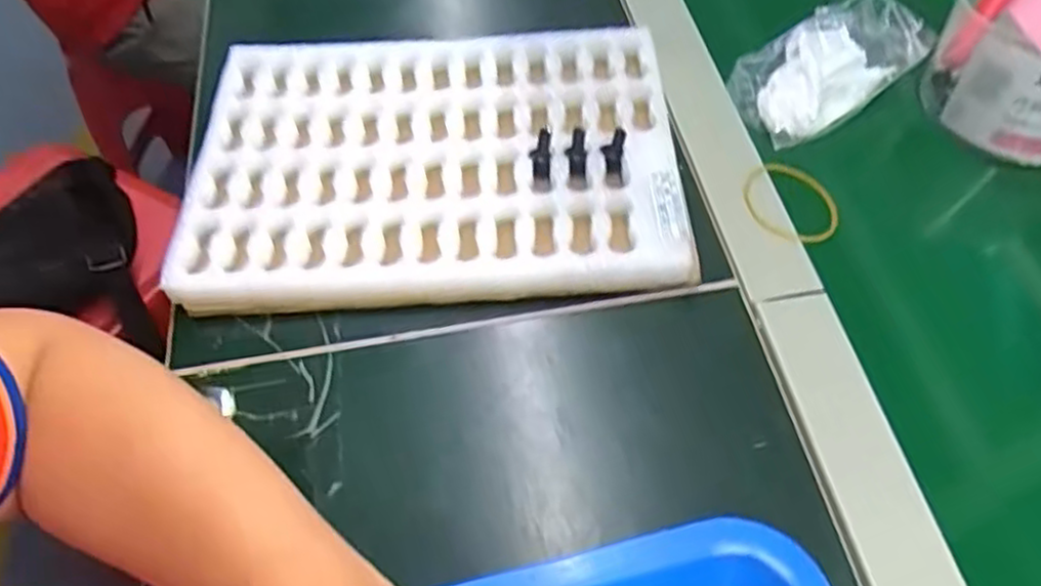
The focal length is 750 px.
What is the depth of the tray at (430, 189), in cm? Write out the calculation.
Edge pixels: (160, 273), (697, 249)
Actual size ≈ 31.7 cm
Size in the image = √((697 − 160)² + (273 − 249)²) = 538 px
Depth = focal length × actual size / size in the image = 750 × 31.7 / 538 = 44.2 cm
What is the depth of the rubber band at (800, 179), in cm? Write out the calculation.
Edge pixels: (744, 203), (837, 203)
Actual size ≈ 5.3 cm
Size in the image = 837 − 744 = 93 px
Depth = focal length × actual size / size in the image = 750 × 5.3 / 93 = 42.7 cm
